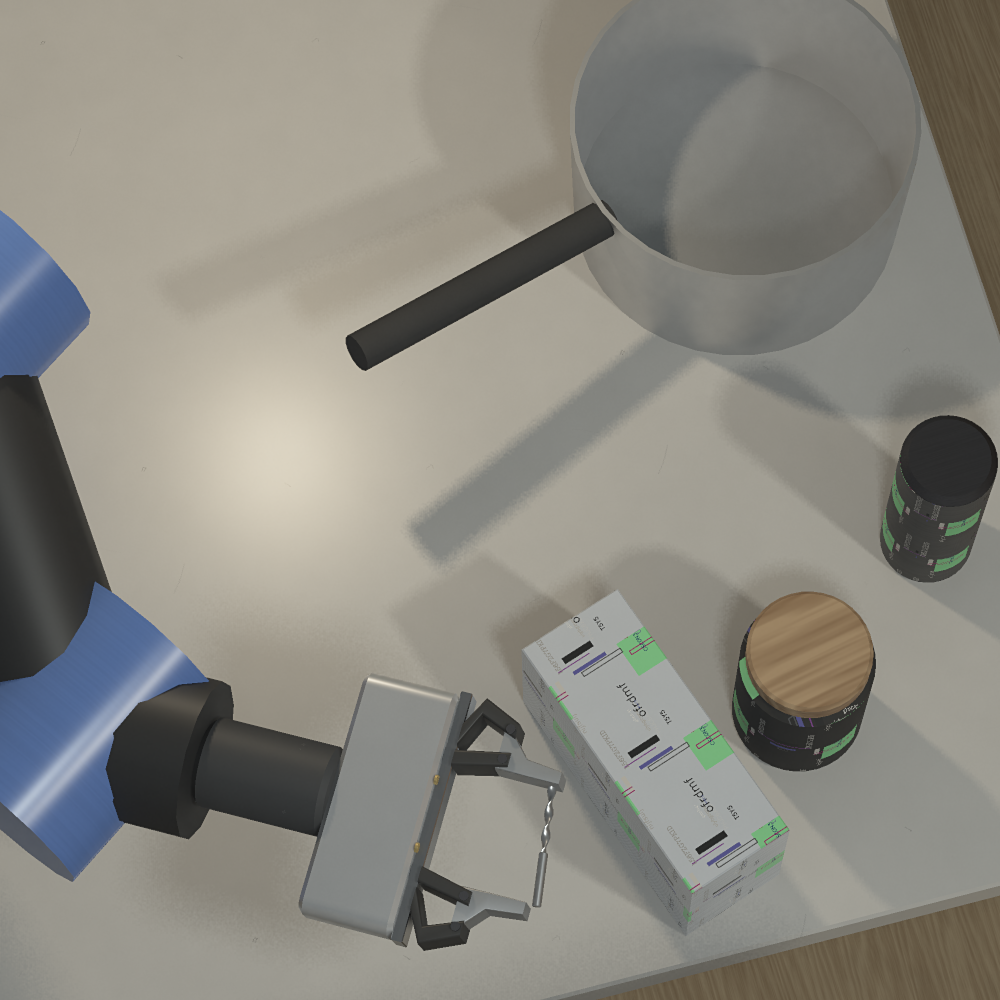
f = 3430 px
(1) Tell me the distance from the camera to the box at pixel (x=652, y=762). (Unit: feet)
Solution: 6.0 ft.
(2) Distance from the can at pixel (x=938, y=498) to the jar at pixel (x=803, y=681), in feet?
Solution: 0.4 ft.
(3) Tell me the distance from the camera to the can at pixel (x=938, y=498). (Unit: feet)
Solution: 6.1 ft.
(4) Can you tell how far the point at (x=681, y=225) is from the camera, in feet?
Solution: 6.7 ft.
(5) What depth does the camera see the jar at pixel (x=803, y=681) at, in feet?
Solution: 6.0 ft.
(6) How far does the point at (x=410, y=207) lie from the point of view of this shot, in feet?
Solution: 6.8 ft.
(7) Which is closest to the camera between the point at (x=814, y=144) and the point at (x=12, y=551)?
Solution: The point at (x=12, y=551).
(8) How far is the point at (x=858, y=633) located from the box at pixel (x=652, y=762), in feet?
Solution: 0.4 ft.
